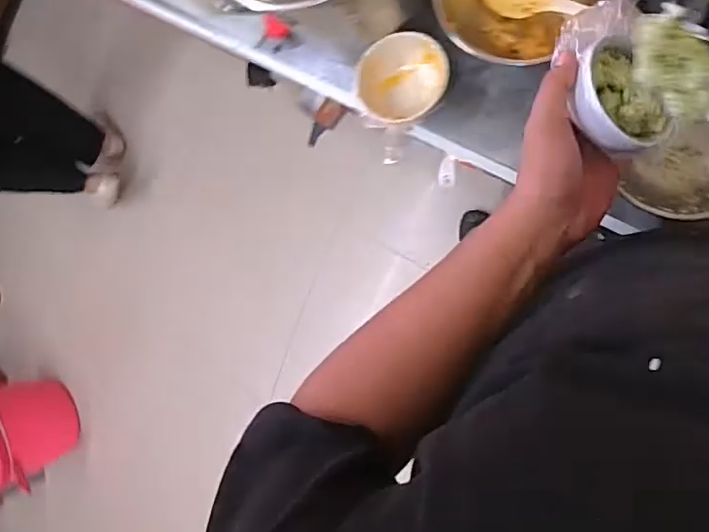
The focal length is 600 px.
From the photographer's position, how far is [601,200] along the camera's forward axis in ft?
1.336

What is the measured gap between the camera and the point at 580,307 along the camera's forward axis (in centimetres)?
34.4

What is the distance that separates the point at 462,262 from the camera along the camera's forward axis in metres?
0.415

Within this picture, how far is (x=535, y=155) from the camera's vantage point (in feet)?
1.288

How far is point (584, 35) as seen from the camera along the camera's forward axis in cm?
38.7

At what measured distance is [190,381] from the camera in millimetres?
2011

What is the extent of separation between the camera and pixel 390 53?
63.5 cm

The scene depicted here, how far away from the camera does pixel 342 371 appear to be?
1.369 ft
